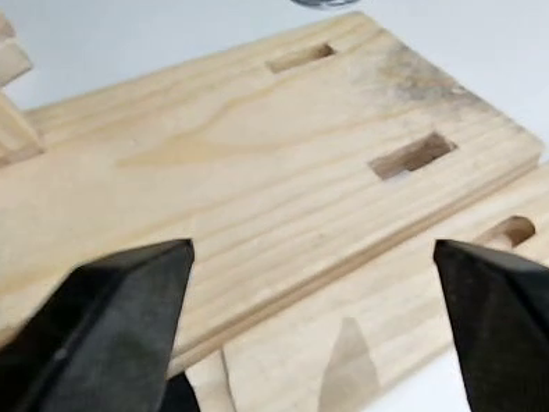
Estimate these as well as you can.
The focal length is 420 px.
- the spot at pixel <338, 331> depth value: 5.0 inches.
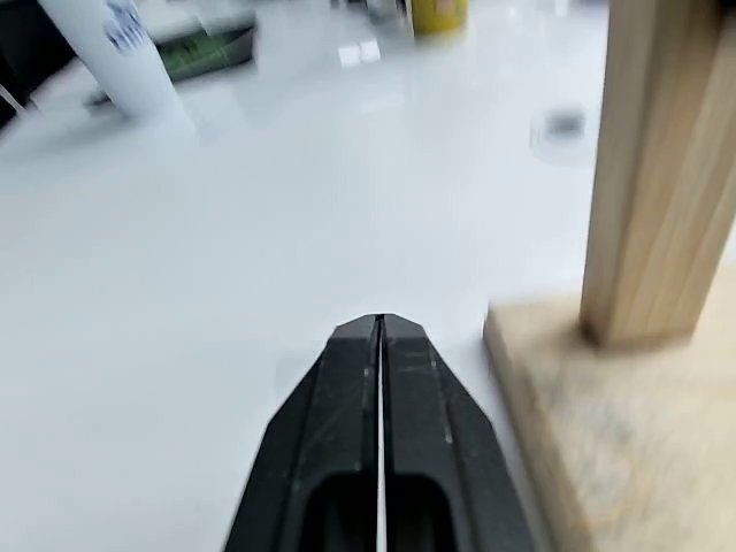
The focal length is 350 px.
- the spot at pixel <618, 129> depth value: 3.6 inches.
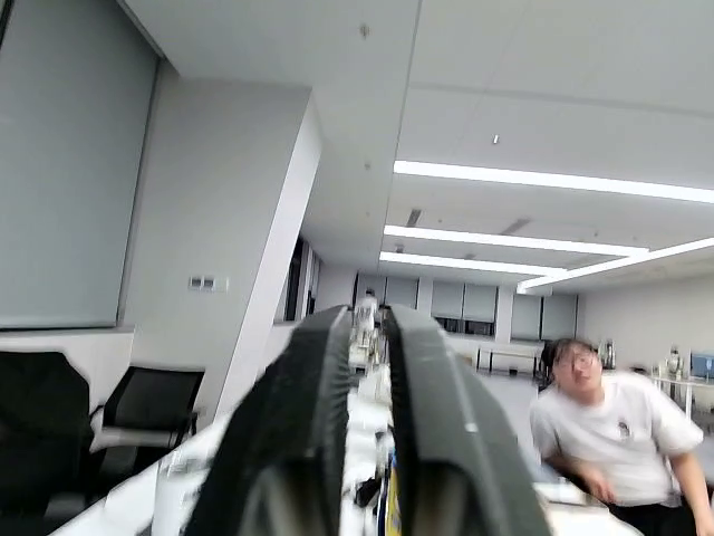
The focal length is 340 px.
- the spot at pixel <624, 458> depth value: 46.2 inches.
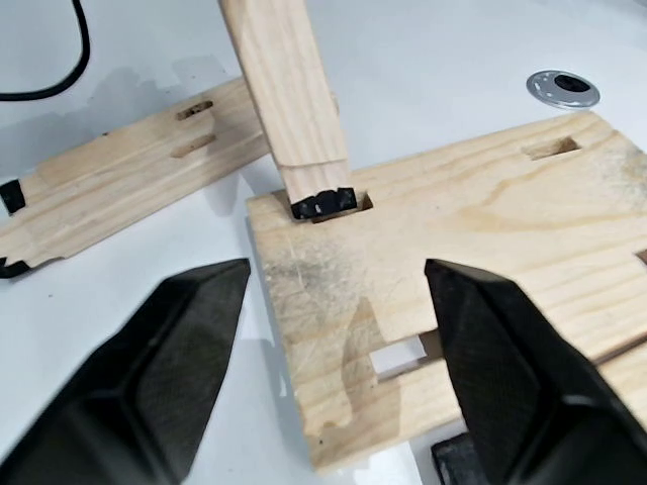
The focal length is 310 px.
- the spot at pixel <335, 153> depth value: 6.4 inches.
